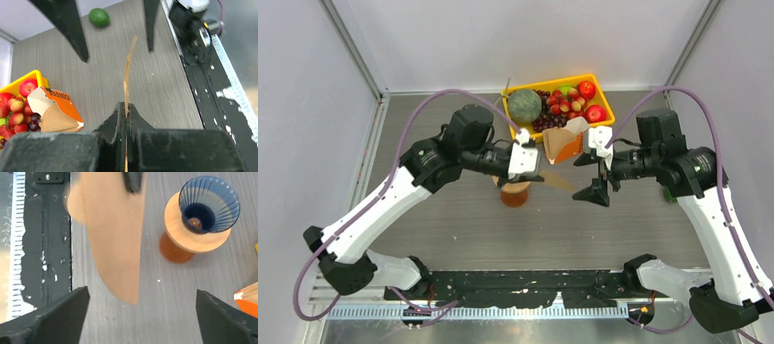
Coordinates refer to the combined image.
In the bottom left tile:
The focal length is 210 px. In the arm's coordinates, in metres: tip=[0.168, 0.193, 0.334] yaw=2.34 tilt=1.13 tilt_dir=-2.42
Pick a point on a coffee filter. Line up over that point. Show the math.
Coffee filter: pixel (112, 220)
Spot straight below the gripper: (127, 314)
Gap right in the picture ≈ -0.021 m
Gap up in the picture ≈ 0.043 m
Picture right, in the arm's axes = (cos(yaw), sin(yaw)) = (cos(2.34), sin(2.34)) = (-0.696, 0.718)
Picture up, in the arm's axes = (-sin(yaw), cos(yaw)) = (-0.718, -0.696)
Move = gap right * picture right + gap up * picture up = -0.021 * (-0.696, 0.718) + 0.043 * (-0.718, -0.696) = (-0.016, -0.045) m
New position = tip + move = (0.168, 0.193) + (-0.016, -0.045) = (0.152, 0.148) m
Distance to move = sqrt((-0.016)^2 + (-0.045)^2) = 0.048 m
Lined up before moving (within 0.02 m)? 0.048 >= 0.02, so no
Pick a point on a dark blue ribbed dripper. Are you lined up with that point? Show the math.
Dark blue ribbed dripper: pixel (209, 203)
Spot straight below the gripper: (127, 314)
Gap right in the picture ≈ 0.131 m
Gap up in the picture ≈ 0.183 m
Picture right, in the arm's axes = (cos(yaw), sin(yaw)) = (cos(2.34), sin(2.34)) = (-0.696, 0.718)
Picture up, in the arm's axes = (-sin(yaw), cos(yaw)) = (-0.718, -0.696)
Move = gap right * picture right + gap up * picture up = 0.131 * (-0.696, 0.718) + 0.183 * (-0.718, -0.696) = (-0.223, -0.033) m
New position = tip + move = (0.168, 0.193) + (-0.223, -0.033) = (-0.055, 0.160) m
Distance to move = sqrt((-0.223)^2 + (-0.033)^2) = 0.225 m
Lined up (within 0.02 m)? 0.225 >= 0.02, so no
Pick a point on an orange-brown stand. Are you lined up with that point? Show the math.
Orange-brown stand: pixel (188, 239)
Spot straight below the gripper: (127, 314)
Gap right in the picture ≈ 0.094 m
Gap up in the picture ≈ 0.120 m
Picture right, in the arm's axes = (cos(yaw), sin(yaw)) = (cos(2.34), sin(2.34)) = (-0.696, 0.718)
Picture up, in the arm's axes = (-sin(yaw), cos(yaw)) = (-0.718, -0.696)
Move = gap right * picture right + gap up * picture up = 0.094 * (-0.696, 0.718) + 0.120 * (-0.718, -0.696) = (-0.152, -0.016) m
New position = tip + move = (0.168, 0.193) + (-0.152, -0.016) = (0.016, 0.177) m
Distance to move = sqrt((-0.152)^2 + (-0.016)^2) = 0.153 m
Lined up (within 0.02 m)? 0.153 >= 0.02, so no
